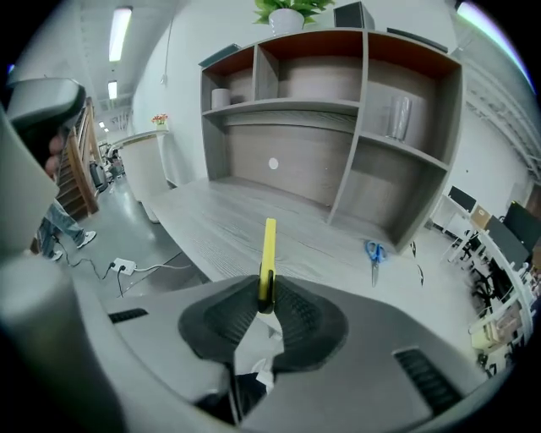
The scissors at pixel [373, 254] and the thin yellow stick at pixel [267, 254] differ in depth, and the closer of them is the thin yellow stick.
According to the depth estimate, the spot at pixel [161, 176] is 87.7 centimetres from the camera.
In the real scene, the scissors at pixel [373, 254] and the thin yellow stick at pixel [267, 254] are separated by 31.9 centimetres, point to point.
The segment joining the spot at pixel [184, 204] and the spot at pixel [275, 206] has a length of 34.4 centimetres.
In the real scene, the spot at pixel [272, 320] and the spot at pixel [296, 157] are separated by 50.5 centimetres, point to point.
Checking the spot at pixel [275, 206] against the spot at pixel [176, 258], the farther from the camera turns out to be the spot at pixel [176, 258].
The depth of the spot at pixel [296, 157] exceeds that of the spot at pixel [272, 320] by 30.6 centimetres.
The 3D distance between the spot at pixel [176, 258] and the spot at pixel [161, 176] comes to 71.3 centimetres.
